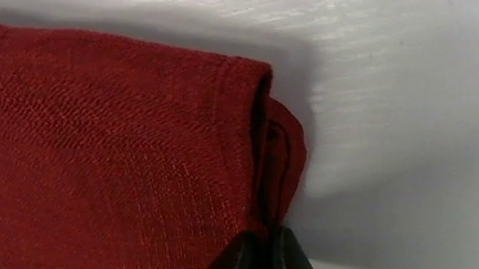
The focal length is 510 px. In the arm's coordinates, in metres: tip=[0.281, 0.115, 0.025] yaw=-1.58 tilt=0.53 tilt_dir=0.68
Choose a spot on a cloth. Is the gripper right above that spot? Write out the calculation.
Cloth: pixel (65, 174)
Going straight down, the gripper lands at: (265, 240)
Gap right in the image ~ -0.064 m
Gap up in the image ~ 0.014 m
Image right, in the arm's axes = (cos(yaw), sin(yaw)) = (cos(-1.58), sin(-1.58)) = (-0.009, -1.000)
Image up, in the arm's axes = (-sin(yaw), cos(yaw)) = (1.000, -0.009)
Move = gap right * image right + gap up * image up = -0.064 * (-0.009, -1.000) + 0.014 * (1.000, -0.009) = (0.015, 0.064) m
Target = tip + move = (0.281, 0.115) + (0.015, 0.064) = (0.296, 0.179) m
Length of the move = sqrt(0.015**2 + 0.064**2) = 0.066 m
Lined up (within 0.02 m)? 0.066 >= 0.02, so no
